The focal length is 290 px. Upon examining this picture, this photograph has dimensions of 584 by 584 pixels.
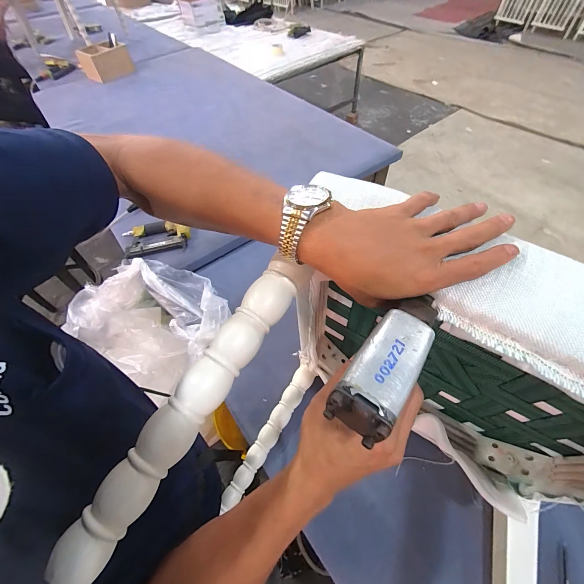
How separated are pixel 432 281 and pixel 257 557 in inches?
10.94

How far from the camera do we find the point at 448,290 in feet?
0.829

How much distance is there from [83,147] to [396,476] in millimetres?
693

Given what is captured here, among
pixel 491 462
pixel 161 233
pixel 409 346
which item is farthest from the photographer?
pixel 161 233

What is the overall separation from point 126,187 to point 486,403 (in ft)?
1.859

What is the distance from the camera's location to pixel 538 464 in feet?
1.560

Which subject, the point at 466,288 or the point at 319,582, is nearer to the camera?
the point at 466,288

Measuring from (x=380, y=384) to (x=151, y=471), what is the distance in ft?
0.546

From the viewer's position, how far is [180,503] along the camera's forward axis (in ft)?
1.219

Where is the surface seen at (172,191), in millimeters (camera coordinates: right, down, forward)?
(-106, -90, 262)

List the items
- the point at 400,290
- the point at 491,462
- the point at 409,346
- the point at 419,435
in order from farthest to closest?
the point at 419,435
the point at 491,462
the point at 400,290
the point at 409,346

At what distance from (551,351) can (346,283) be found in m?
0.170

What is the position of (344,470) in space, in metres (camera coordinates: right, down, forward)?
(0.042, 0.143, 0.237)

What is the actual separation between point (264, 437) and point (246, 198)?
510 mm

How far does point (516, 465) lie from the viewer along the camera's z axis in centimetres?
49.6

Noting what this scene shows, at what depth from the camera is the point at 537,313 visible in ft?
0.768

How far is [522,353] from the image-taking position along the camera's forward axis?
24.3 cm

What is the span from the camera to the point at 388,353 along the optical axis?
20.3cm

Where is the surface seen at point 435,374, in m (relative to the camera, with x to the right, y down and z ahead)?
(0.239, 0.138, 0.491)

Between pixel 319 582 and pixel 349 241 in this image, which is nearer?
pixel 349 241

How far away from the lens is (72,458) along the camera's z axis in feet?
0.699

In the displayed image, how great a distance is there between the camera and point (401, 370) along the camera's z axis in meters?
0.197

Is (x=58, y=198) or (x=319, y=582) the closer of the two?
(x=58, y=198)
